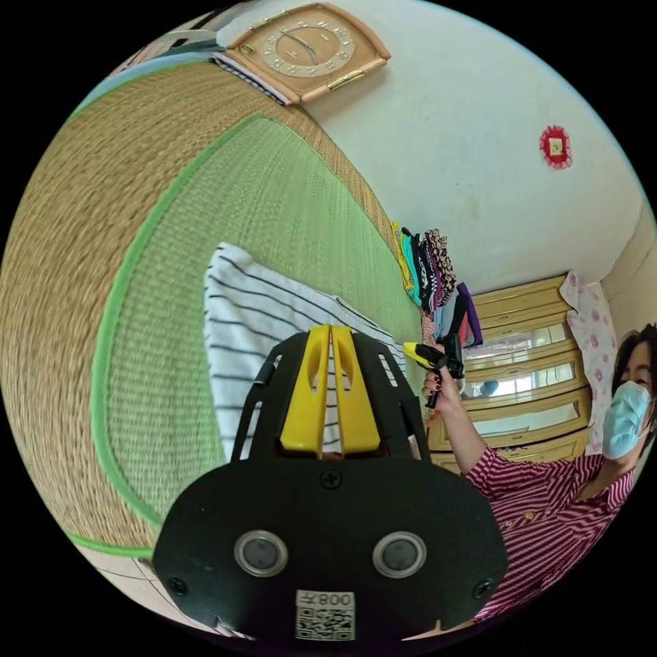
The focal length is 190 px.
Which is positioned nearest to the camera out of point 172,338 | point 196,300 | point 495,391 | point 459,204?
point 172,338

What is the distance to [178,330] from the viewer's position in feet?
0.429

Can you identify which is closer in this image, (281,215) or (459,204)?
(281,215)

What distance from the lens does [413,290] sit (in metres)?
0.861

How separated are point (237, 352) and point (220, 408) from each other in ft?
0.158

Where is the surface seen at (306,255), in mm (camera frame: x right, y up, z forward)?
(-40, 128, 297)

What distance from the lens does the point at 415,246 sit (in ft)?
2.863

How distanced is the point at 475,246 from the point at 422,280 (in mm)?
710

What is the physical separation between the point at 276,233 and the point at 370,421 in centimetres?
26.8

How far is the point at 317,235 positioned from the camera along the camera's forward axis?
0.332m

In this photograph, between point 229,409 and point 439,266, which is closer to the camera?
point 229,409

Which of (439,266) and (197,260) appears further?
(439,266)

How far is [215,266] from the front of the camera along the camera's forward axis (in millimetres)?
157

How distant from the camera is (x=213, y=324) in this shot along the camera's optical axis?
142mm

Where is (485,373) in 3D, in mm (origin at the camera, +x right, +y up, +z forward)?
(1481, -374, 1475)

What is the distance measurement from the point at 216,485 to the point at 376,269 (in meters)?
0.620

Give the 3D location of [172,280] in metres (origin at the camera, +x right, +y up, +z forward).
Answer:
(-0.137, 0.047, 0.129)

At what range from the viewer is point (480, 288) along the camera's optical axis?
1549 mm

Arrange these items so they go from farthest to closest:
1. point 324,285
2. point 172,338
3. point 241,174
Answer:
point 324,285
point 241,174
point 172,338

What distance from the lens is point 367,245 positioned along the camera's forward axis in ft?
1.810

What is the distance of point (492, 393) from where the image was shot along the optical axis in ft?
4.578

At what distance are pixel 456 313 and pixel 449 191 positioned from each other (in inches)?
35.73

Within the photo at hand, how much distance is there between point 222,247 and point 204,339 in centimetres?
9.3
